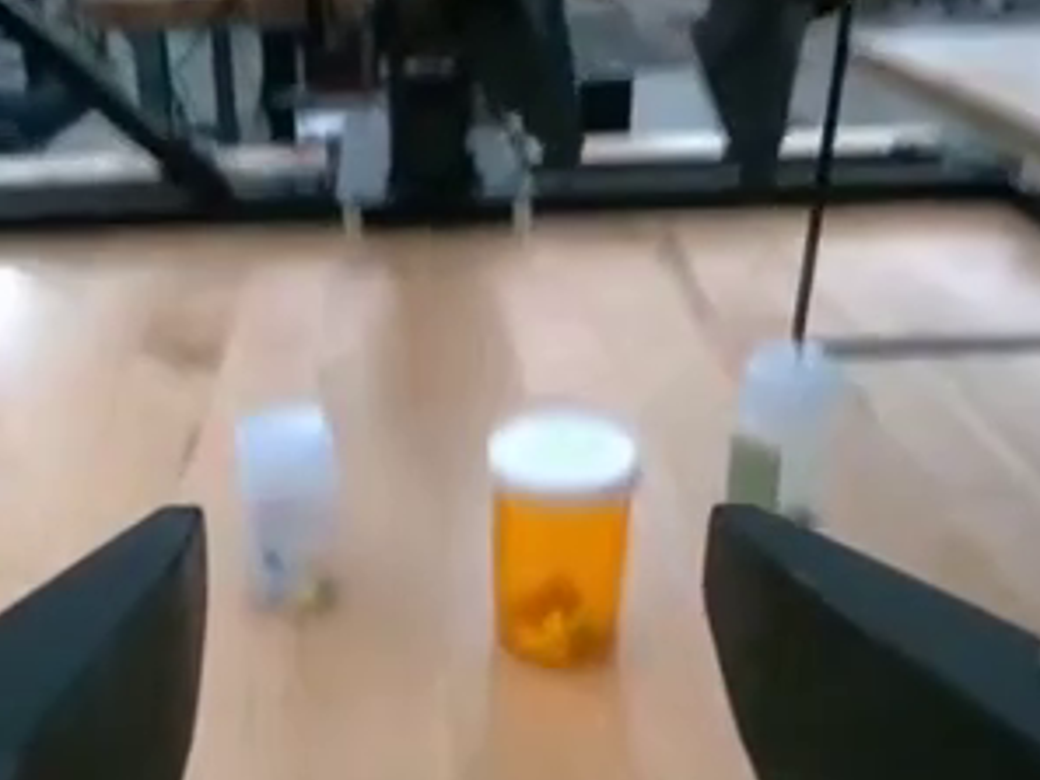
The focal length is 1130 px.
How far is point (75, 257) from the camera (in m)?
0.71
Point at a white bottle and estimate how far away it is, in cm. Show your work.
Pixel: (789, 379)
Opposite edges: (737, 417), (833, 436)
Span in pixels = √((833 − 737)² + (436 − 417)²) = 98 px
Real span ≈ 3.3 cm
Distance from the camera = focal length × real span ÷ span in pixels = 1130 × 3.3 ÷ 98 = 38.1 cm
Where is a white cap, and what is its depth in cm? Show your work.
Pixel: (565, 449)
Opposite edges: (488, 454), (639, 454)
Span in pixels = 639 − 488 = 151 px
Real span ≈ 4.3 cm
Distance from the camera = focal length × real span ÷ span in pixels = 1130 × 4.3 ÷ 151 = 32.2 cm
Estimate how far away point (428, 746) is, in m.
0.32
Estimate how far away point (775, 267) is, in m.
0.64
